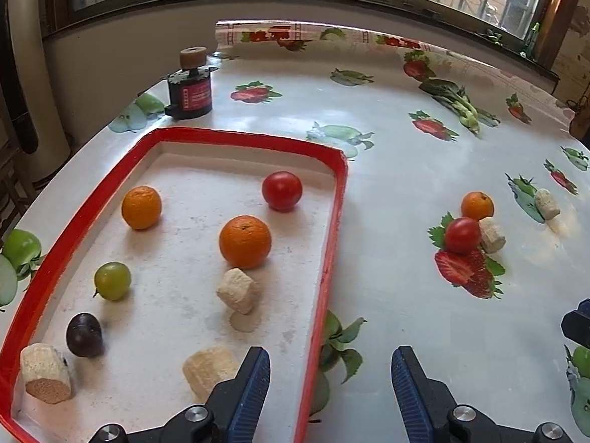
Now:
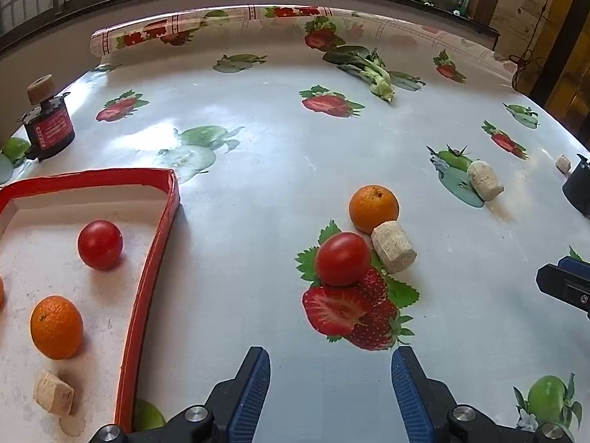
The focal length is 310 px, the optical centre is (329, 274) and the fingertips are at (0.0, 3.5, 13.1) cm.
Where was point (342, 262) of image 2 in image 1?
[463, 236]
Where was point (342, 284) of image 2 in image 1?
[460, 252]
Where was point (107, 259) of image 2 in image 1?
[290, 202]
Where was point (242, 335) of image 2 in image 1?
[396, 272]
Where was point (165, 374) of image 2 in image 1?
[340, 291]
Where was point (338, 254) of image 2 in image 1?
[461, 231]
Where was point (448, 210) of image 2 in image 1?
[520, 220]
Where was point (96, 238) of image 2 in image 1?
[284, 184]
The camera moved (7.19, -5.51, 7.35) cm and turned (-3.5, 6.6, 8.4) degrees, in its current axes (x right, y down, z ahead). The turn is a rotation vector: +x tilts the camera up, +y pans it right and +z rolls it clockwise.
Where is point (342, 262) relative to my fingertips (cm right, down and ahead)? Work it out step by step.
Match in image 1: (463, 236)
Lens distortion: too large to triangulate
Depth by eye ≈ 17.6 cm
Right of the camera = (x - centre x) * depth / focal length = (342 - 329) * 17.6 / 310 = 0.7 cm
Down from the camera = (y - centre y) * depth / focal length = (262 - 274) * 17.6 / 310 = -0.7 cm
Offset = (right, down, depth) - fingertips = (0.7, -0.7, 17.6) - (0.0, 3.5, 13.1) = (0.7, -4.2, 4.5) cm
If I closed now, would that point be between the fingertips? no
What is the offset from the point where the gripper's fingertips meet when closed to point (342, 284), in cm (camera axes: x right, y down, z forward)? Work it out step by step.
Match in image 1: (460, 252)
Lens distortion: too large to triangulate
Depth by eye ≈ 18.5 cm
Right of the camera = (x - centre x) * depth / focal length = (342 - 329) * 18.5 / 310 = 0.8 cm
Down from the camera = (y - centre y) * depth / focal length = (284 - 274) * 18.5 / 310 = 0.6 cm
Offset = (right, down, depth) - fingertips = (0.8, 0.6, 18.5) - (0.0, 3.5, 13.1) = (0.8, -2.9, 5.4) cm
If I closed now, would that point be between the fingertips? no
